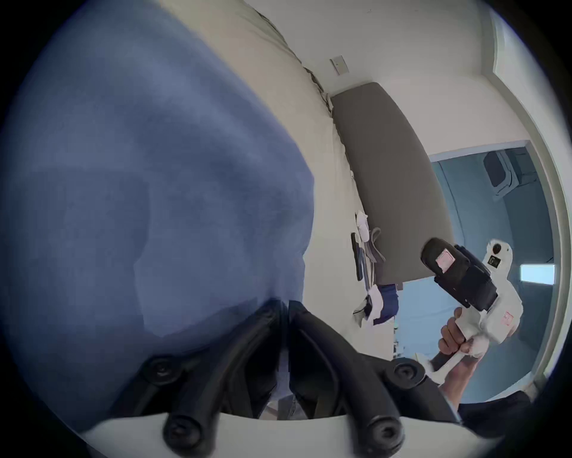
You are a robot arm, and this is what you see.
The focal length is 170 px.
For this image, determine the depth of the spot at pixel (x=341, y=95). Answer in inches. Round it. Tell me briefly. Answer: About 43 inches from the camera.
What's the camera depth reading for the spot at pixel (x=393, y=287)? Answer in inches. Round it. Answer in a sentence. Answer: The camera is 30 inches from the spot at pixel (x=393, y=287).
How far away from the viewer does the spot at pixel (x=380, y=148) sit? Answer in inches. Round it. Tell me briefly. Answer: 34 inches from the camera.
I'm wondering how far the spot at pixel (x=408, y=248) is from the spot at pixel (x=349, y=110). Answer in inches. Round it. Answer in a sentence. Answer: That's roughly 42 inches.
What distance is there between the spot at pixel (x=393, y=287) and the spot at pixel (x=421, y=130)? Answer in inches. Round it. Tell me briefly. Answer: Somewhere around 47 inches.
